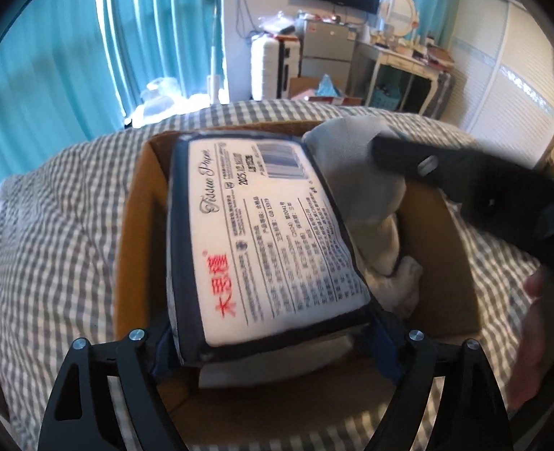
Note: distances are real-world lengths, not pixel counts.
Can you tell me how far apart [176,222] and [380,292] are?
15.2cm

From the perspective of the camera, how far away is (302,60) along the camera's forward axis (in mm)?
1245

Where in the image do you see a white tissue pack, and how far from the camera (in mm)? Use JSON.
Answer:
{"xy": [266, 233], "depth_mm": 89}

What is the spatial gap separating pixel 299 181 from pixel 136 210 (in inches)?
3.71

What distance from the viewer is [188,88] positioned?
1.58m

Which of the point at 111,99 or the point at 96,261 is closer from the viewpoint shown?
the point at 96,261

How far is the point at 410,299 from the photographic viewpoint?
161 mm

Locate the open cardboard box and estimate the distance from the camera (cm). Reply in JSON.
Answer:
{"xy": [443, 276], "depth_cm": 13.8}

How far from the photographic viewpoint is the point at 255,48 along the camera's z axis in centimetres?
123.6

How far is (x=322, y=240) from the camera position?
95 millimetres

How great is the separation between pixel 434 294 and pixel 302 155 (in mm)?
154

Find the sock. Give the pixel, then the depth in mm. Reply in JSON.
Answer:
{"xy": [353, 157], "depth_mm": 119}

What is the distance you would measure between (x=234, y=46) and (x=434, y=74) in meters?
1.75

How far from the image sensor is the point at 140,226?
0.11 meters

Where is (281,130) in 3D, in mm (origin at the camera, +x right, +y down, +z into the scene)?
(3, -69, 153)

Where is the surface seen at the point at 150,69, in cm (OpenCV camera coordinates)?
(-106.4, -132.7, 130.9)

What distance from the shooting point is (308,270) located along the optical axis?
0.09 m

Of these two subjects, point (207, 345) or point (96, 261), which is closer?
point (207, 345)

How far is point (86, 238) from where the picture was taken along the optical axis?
0.21 meters

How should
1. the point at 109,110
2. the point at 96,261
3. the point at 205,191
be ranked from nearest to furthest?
the point at 205,191 → the point at 96,261 → the point at 109,110
